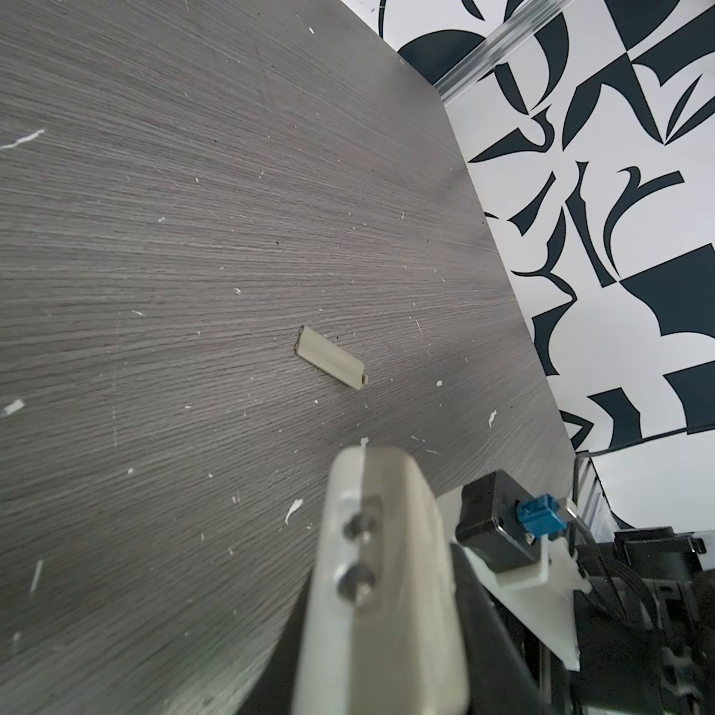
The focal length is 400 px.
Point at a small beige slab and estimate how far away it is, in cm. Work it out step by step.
Pixel: (316, 348)
Endpoints: (298, 337), (366, 382)
Apparent size = sqrt((366 - 298)^2 + (382 - 337)^2) = 82 px
Actual size ≈ 6.3 cm
Distance from the camera = focal length * actual size / apparent size = 400 * 6.3 / 82 = 30.7 cm
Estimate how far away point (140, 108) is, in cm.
23.7
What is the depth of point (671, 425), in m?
0.672
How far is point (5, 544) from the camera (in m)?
0.138
